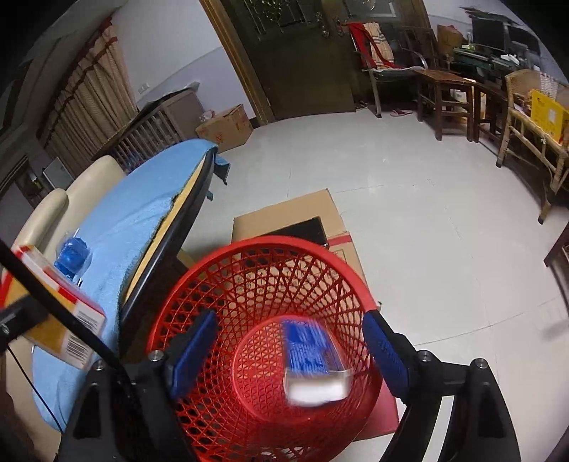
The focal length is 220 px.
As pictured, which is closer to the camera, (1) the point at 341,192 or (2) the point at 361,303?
(2) the point at 361,303

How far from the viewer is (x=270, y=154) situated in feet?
5.573

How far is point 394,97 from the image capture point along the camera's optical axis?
1.715 meters

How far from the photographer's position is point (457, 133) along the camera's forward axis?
1.150 metres

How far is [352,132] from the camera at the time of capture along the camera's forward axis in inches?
60.71

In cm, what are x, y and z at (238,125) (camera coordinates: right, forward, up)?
(-50.7, 195.2, 127.5)

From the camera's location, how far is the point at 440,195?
89.1cm

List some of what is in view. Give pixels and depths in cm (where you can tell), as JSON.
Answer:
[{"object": "cream chair", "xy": [71, 198]}, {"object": "basket", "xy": [249, 270], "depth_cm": 26.1}]

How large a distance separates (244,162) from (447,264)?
5.479 feet

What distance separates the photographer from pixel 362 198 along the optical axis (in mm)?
1052

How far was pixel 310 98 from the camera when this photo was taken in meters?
1.911

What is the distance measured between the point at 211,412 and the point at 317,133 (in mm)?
1968

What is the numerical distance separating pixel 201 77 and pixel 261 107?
829mm

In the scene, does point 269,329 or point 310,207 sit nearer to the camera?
point 269,329

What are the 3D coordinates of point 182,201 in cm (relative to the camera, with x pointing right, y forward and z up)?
(-14.8, 27.8, 6.8)

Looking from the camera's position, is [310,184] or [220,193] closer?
[310,184]

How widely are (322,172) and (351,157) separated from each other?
0.242 m

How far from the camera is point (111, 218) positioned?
16.20 inches
